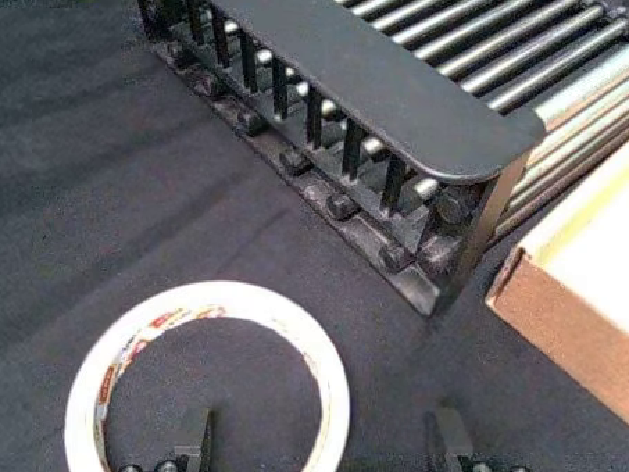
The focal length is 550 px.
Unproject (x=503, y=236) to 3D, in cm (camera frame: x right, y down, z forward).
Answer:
(7.7, 0.0, 22.4)

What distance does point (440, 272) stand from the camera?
0.190 m

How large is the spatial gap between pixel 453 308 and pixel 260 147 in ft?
0.376

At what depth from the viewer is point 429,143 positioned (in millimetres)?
140

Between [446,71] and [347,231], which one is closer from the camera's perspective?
[347,231]

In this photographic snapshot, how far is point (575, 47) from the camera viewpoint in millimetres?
287

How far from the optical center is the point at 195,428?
170mm

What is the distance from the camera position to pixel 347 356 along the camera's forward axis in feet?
0.656

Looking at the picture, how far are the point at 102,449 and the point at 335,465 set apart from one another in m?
0.077

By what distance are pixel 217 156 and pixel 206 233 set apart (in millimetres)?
46

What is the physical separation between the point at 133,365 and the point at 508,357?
138mm

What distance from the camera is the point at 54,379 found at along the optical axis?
0.632 feet

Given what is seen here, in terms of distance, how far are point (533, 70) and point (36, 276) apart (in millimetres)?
257

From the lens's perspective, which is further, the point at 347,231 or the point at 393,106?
the point at 347,231

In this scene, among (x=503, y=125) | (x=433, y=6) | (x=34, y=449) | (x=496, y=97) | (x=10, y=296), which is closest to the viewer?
(x=503, y=125)

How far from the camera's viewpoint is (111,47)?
31.0cm

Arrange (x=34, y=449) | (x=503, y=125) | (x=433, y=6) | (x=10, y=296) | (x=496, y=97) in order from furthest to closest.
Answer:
(x=433, y=6) > (x=496, y=97) > (x=10, y=296) > (x=34, y=449) > (x=503, y=125)

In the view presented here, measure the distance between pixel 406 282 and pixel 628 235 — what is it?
0.328 ft

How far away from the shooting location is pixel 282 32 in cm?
16.9

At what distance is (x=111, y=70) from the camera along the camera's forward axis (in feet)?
0.977

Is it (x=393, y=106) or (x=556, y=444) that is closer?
(x=393, y=106)

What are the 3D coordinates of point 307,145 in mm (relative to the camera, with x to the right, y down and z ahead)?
(-3, -38, 234)

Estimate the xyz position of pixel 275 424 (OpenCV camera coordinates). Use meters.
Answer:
(-0.013, 0.065, 0.185)
